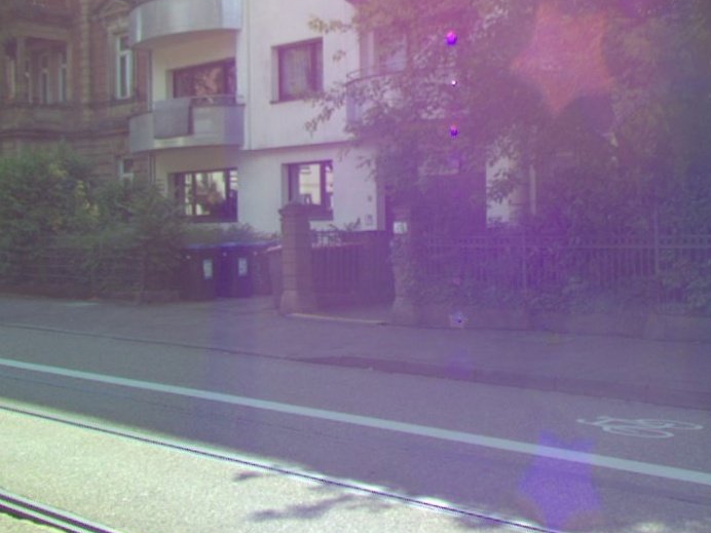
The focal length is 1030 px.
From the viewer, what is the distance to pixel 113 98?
31699 millimetres

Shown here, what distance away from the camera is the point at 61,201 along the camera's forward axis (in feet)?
75.9

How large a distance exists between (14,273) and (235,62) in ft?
25.4

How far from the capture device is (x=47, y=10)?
32611mm

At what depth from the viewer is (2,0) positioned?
30.7 meters

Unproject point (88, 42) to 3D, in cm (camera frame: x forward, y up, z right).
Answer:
(3228, 678, -817)

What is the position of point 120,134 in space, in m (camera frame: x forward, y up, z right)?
(30.94, 3.85, -6.88)

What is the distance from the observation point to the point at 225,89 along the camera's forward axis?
1091 inches

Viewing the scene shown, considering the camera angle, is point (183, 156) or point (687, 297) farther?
point (183, 156)

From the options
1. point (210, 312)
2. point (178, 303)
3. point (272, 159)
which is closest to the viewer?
point (210, 312)

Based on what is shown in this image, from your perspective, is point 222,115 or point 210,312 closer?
point 210,312

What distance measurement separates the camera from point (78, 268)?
2174 cm

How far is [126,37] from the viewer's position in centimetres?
3130

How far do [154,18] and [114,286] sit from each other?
372 inches

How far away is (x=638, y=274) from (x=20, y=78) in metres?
24.6

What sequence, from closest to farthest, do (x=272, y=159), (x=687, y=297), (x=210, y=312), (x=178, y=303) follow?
(x=687, y=297) → (x=210, y=312) → (x=178, y=303) → (x=272, y=159)

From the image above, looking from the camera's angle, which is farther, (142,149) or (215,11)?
(142,149)

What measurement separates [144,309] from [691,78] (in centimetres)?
1191

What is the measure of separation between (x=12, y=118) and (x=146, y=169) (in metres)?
5.02

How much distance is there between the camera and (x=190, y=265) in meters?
20.3

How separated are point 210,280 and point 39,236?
4.65m

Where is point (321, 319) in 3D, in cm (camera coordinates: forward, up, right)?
(1587, -79, -50)

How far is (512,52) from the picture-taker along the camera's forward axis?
11.6 m
